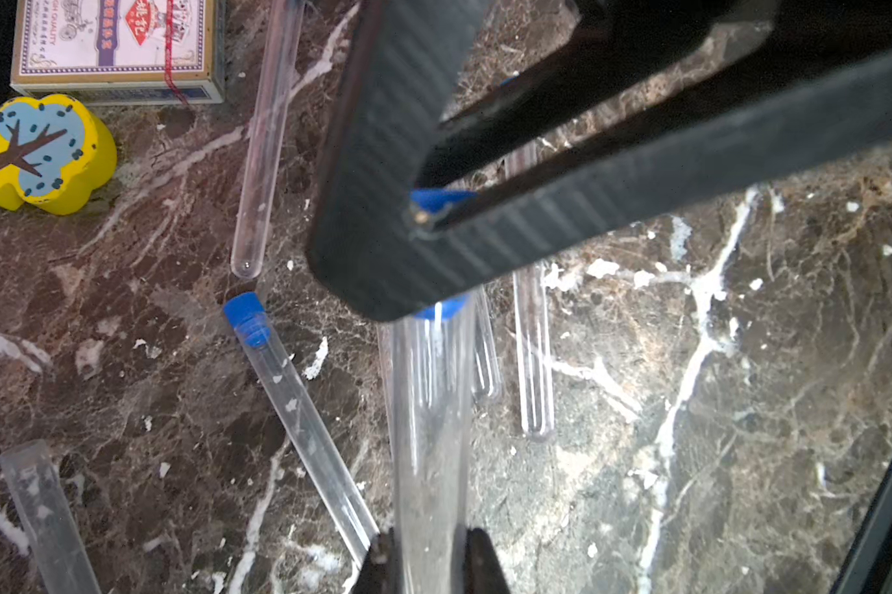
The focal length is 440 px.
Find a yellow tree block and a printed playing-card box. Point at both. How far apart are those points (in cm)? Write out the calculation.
Yellow tree block: at (48, 159), depth ≈ 19.5 cm
Printed playing-card box: at (100, 19), depth ≈ 20.1 cm
Difference across the image ≈ 6.6 cm
Depth difference = 20.1 − 19.5 = 0.6 cm
Distance = √(difference across the image² + depth difference²) = √(6.6² + 0.6²) = 6.6 cm
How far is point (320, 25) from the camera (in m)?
0.228
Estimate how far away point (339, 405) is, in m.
0.200
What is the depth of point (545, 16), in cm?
23.3
